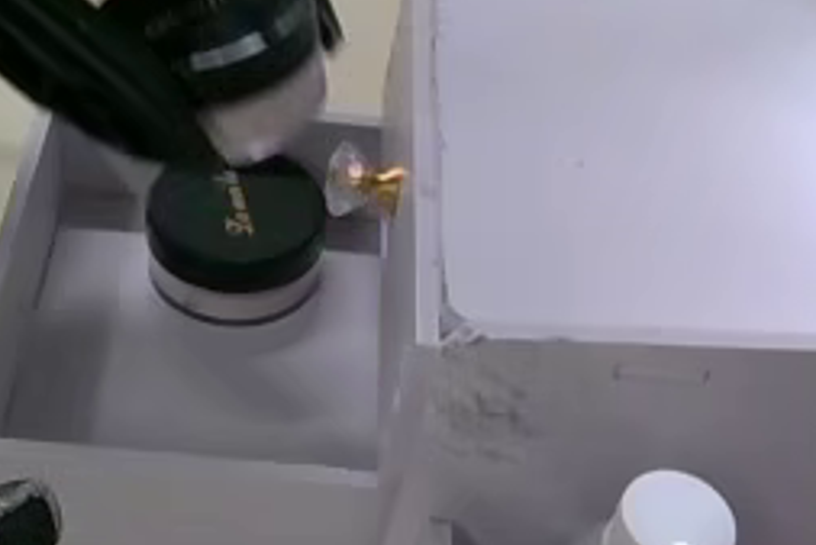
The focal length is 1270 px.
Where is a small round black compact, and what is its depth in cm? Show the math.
Pixel: (237, 237)
Endpoints: (149, 253), (322, 236)
Size in the image = sqrt((322 - 149)**2 + (253 - 236)**2) = 174 px
Actual size ~ 5.0 cm
Distance = focal length * actual size / size in the image = 1270 * 5.0 / 174 = 36.5 cm
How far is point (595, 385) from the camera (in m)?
0.253
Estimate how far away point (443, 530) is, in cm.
28.4
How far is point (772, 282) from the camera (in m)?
0.269
